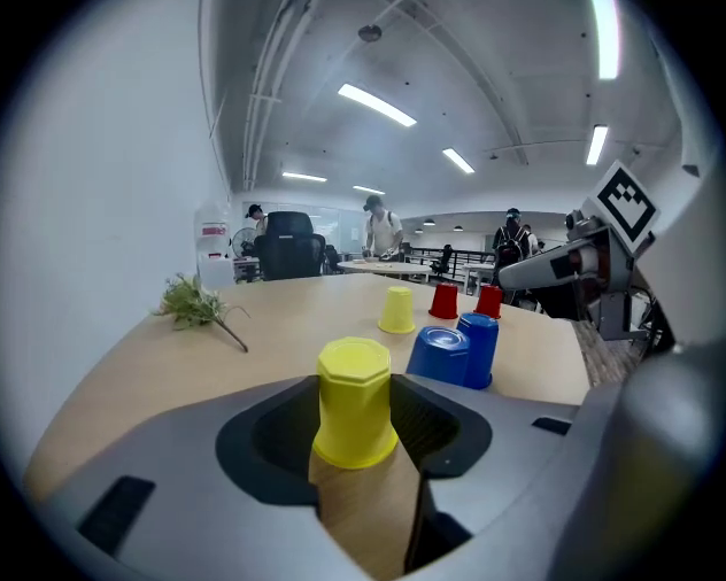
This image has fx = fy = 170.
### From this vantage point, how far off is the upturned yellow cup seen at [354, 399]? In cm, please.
9.8 cm

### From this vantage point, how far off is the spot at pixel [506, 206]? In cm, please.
356.7 cm

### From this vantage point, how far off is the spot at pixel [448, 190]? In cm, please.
450.2 cm

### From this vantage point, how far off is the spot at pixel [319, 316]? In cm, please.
38.8 cm

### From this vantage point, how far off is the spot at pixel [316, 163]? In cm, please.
441.5 cm

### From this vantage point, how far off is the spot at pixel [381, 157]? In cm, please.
421.8 cm

